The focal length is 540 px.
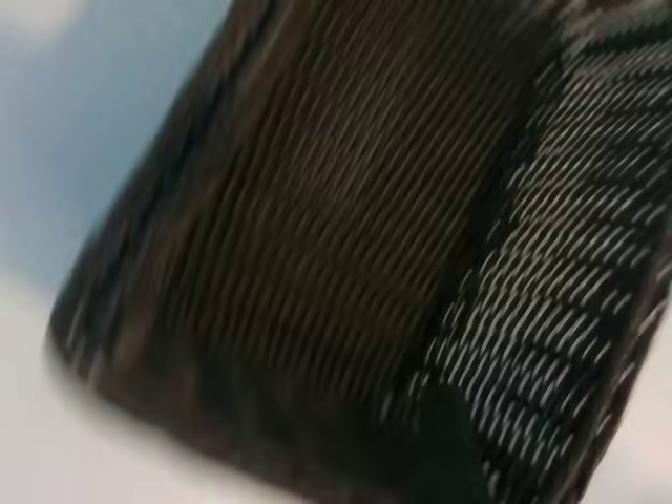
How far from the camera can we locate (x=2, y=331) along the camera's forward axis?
22.5cm

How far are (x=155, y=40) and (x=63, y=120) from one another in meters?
0.055

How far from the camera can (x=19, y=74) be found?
229mm

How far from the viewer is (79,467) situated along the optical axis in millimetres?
236

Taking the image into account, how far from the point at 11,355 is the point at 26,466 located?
0.047 m

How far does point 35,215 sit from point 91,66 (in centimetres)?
7.0

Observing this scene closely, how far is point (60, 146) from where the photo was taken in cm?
23.4

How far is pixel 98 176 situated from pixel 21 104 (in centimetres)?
4.1

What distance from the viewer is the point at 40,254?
230 mm

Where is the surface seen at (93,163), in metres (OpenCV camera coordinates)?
(-0.109, -0.033, 0.239)

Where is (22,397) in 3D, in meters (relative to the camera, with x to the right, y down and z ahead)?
(-0.133, 0.066, 0.228)

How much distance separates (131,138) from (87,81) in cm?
3.0

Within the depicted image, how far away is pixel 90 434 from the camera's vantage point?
237 mm

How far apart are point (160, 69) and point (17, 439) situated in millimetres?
171

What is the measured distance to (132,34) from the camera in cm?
24.8

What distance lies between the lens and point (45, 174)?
0.232 meters

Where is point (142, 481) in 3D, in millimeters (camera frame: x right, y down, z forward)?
(-90, 109, 245)

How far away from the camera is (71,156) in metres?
0.236
